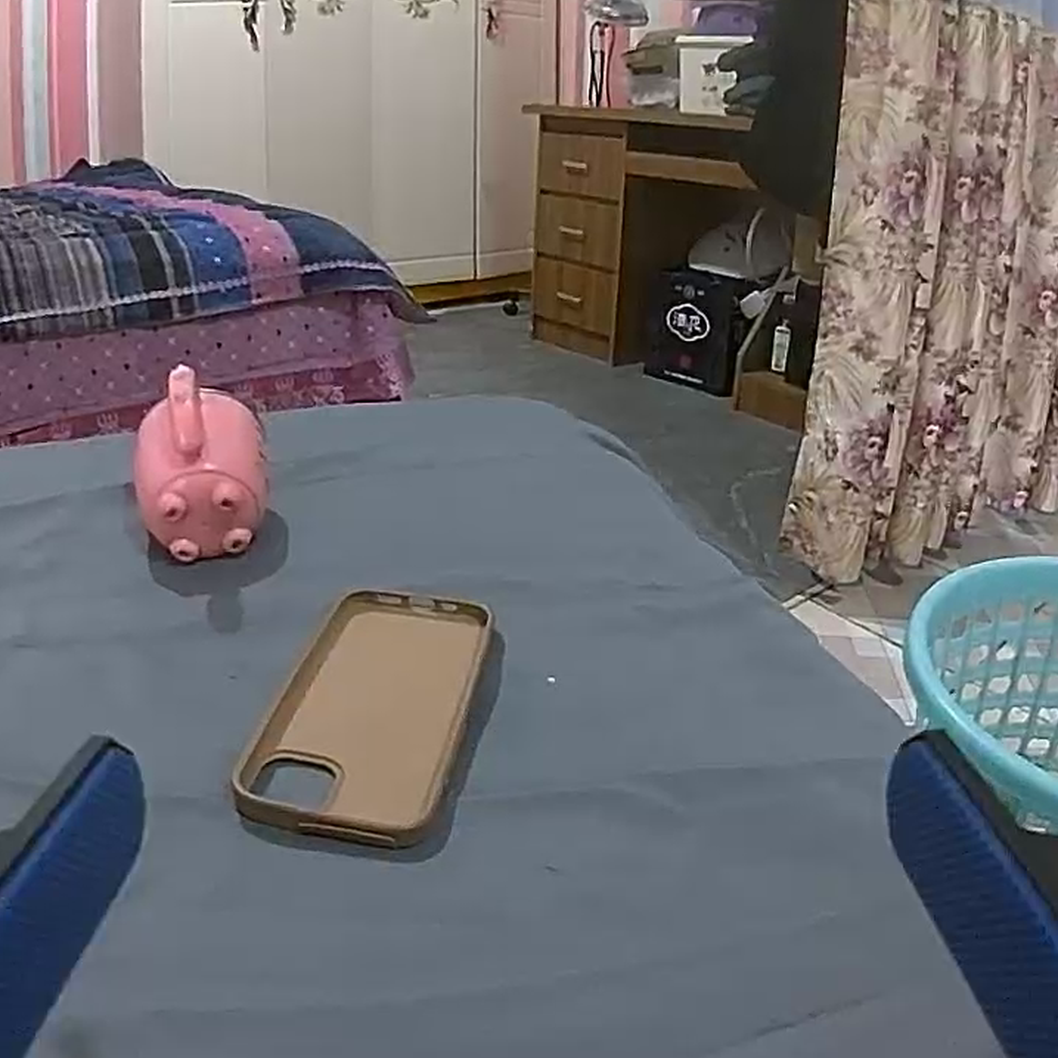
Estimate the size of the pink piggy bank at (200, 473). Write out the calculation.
Physical span ≈ 8.9 cm
Edges: (200, 388), (200, 557)
Span in the image = 557 - 388 = 169 px
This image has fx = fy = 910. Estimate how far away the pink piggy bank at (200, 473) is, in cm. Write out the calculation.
Distance from the camera = focal length · physical span / span in the image = 910 · 8.9 / 169 = 47.9 cm
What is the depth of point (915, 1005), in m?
0.225
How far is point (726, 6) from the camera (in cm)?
233.2
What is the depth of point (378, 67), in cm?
279.8
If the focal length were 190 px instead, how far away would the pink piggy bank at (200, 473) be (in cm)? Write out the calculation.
Distance from the camera = focal length · physical span / span in the image = 190 · 8.9 / 169 = 10.0 cm
